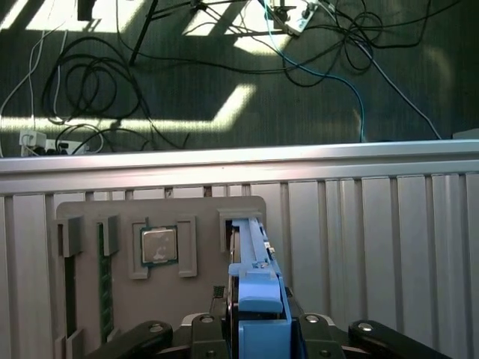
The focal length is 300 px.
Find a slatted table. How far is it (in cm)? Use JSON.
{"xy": [374, 247], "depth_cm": 31.6}
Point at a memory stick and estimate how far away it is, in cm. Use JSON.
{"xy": [105, 284], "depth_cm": 27.9}
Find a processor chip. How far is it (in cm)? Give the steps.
Position in the image: (158, 245)
Endpoints: (158, 228), (159, 263)
Apparent span = sqrt((159 - 158)**2 + (263 - 228)**2) = 35 px
Physical span ~ 3.4 cm
Distance from the camera = focal length * physical span / apparent span = 300 * 3.4 / 35 = 29.1 cm
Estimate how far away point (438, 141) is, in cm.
31.8
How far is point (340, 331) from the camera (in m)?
0.109
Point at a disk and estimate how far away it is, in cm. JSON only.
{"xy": [250, 244], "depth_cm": 17.9}
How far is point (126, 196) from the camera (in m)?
0.301
